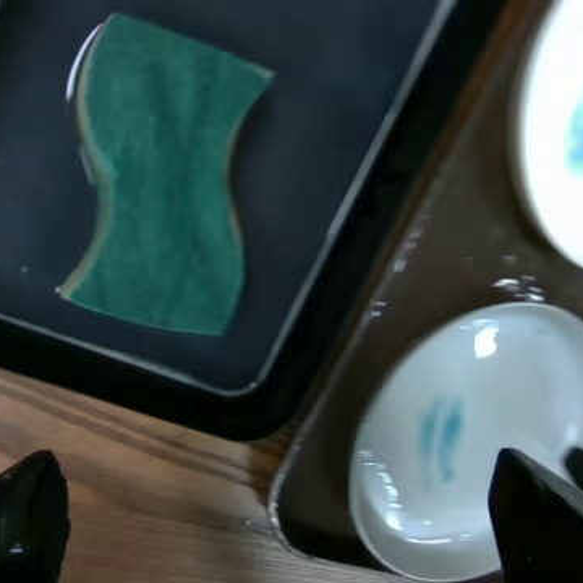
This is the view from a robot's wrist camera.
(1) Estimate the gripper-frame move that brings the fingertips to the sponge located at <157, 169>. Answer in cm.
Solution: 5.0 to the left, then 2.3 up, then 14.6 forward
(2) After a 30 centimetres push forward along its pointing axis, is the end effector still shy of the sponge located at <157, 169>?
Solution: No
